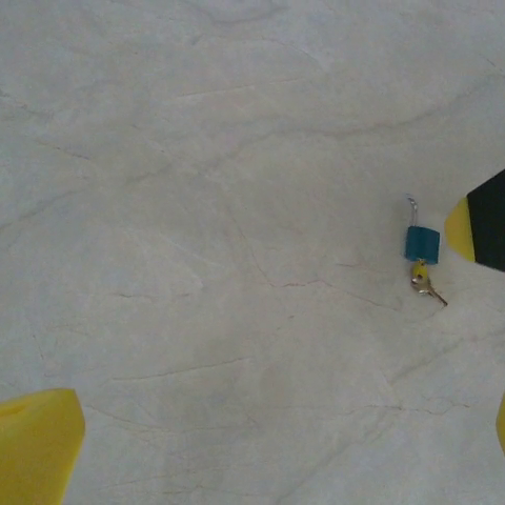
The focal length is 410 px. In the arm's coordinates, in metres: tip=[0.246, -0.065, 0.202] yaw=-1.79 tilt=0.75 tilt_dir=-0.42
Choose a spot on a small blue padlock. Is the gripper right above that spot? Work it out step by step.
Small blue padlock: pixel (422, 241)
Spot straight below the gripper: (236, 386)
Gap right in the picture ~ 0.132 m
Gap up in the picture ~ 0.100 m
Picture right, in the arm's axes = (cos(yaw), sin(yaw)) = (cos(-1.79), sin(-1.79)) = (-0.217, -0.976)
Picture up, in the arm's axes = (-sin(yaw), cos(yaw)) = (0.976, -0.217)
Move = gap right * picture right + gap up * picture up = 0.132 * (-0.217, -0.976) + 0.100 * (0.976, -0.217) = (0.069, -0.151) m
New position = tip + move = (0.246, -0.065) + (0.069, -0.151) = (0.315, -0.216) m
Distance to move = sqrt(0.069**2 + (-0.151)**2) = 0.166 m
Lined up (within 0.02 m)? 0.166 >= 0.02, so no
